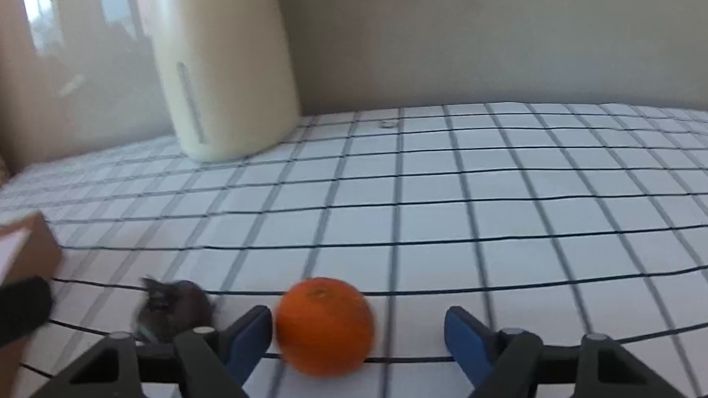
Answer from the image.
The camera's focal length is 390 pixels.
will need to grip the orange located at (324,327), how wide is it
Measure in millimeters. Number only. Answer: 35
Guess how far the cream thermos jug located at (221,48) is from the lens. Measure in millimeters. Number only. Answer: 296
